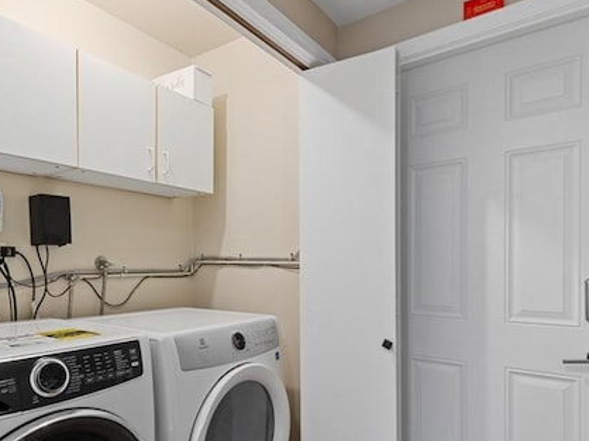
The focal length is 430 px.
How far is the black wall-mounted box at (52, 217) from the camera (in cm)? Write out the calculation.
Opposite edges: (50, 194), (50, 246)
True span ≈ 21.5 cm
Span in the image = 246 − 194 = 52 px
Depth = focal length × true span / span in the image = 430 × 21.5 / 52 = 177.8 cm
